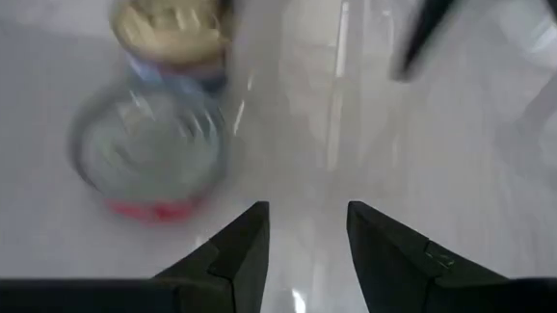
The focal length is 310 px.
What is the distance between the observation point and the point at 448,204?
0.22 meters

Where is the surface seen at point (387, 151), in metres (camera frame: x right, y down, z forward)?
(0.083, -0.004, 0.237)

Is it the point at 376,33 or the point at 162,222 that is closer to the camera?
the point at 162,222

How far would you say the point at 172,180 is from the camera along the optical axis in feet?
0.55

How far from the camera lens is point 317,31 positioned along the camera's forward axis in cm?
30.4

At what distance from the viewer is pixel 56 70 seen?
0.24 m

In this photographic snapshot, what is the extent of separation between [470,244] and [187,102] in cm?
20.7

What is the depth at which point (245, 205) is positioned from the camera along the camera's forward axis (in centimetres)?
20.2

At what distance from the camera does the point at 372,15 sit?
0.33 m

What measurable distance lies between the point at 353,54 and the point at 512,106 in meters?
0.15

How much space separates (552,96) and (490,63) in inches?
2.48

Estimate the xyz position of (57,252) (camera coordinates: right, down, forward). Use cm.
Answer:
(-12.4, 5.4, 17.4)

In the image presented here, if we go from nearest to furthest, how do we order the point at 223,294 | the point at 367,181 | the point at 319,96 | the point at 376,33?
the point at 223,294 < the point at 367,181 < the point at 319,96 < the point at 376,33

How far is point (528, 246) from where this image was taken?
208mm

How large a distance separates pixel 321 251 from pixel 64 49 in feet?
0.85

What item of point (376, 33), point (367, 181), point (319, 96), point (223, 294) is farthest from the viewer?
point (376, 33)

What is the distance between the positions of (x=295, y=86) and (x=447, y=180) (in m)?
0.14

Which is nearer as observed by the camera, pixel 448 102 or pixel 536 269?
pixel 536 269

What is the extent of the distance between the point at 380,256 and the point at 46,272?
0.18m

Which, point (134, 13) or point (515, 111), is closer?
point (134, 13)

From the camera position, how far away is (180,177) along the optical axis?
0.558 feet

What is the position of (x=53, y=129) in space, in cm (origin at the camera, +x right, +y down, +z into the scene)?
(-15.6, -1.9, 21.5)

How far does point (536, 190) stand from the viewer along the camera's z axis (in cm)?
23.4
